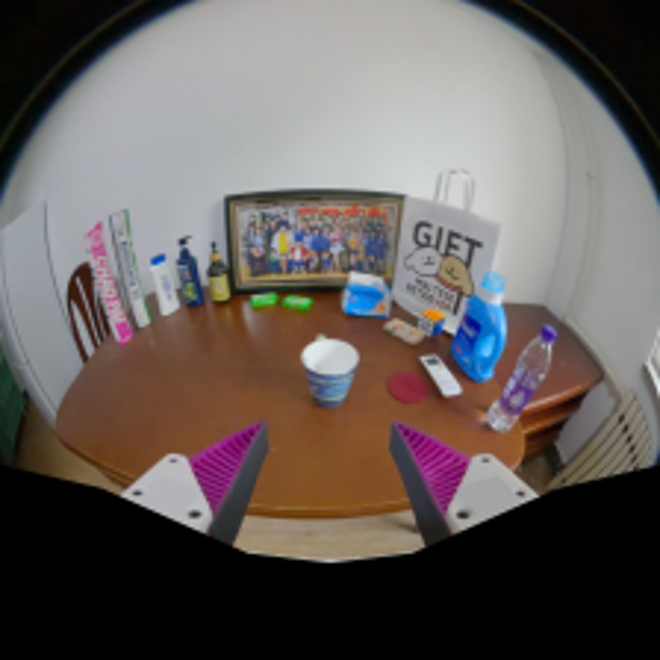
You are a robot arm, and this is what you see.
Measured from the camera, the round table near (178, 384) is fifty centimetres away.
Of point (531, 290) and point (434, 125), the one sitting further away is point (531, 290).
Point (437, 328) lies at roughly sixty-seven centimetres from the camera.
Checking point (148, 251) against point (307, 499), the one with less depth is point (307, 499).
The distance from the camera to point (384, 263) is eighty-six centimetres.
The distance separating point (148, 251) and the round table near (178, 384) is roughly sixty-four centimetres.
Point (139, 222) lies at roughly seventy-two centimetres from the camera.
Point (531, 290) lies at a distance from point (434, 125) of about ninety-two centimetres.
